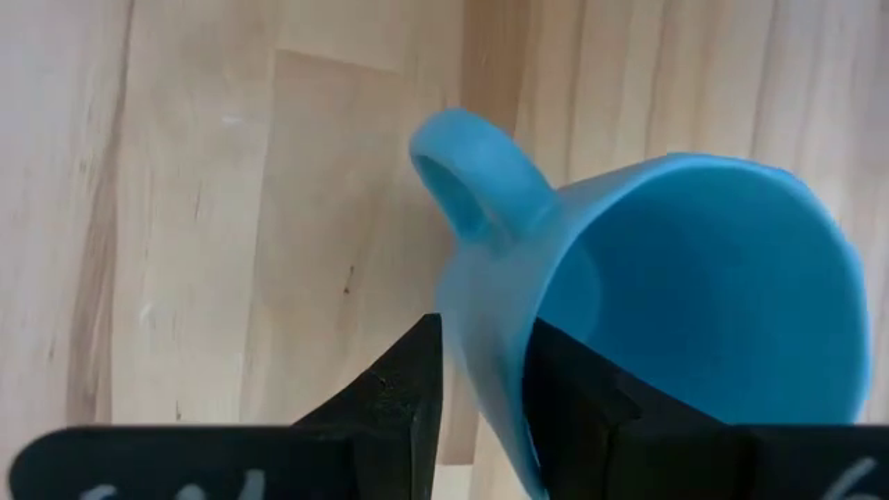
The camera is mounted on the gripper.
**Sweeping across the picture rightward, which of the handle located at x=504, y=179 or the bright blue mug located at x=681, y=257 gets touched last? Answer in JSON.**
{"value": "the bright blue mug"}

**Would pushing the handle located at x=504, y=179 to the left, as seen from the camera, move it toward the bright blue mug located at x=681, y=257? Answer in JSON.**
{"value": "no"}

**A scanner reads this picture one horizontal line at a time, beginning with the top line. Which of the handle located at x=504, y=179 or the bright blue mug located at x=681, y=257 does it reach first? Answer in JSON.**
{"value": "the handle"}

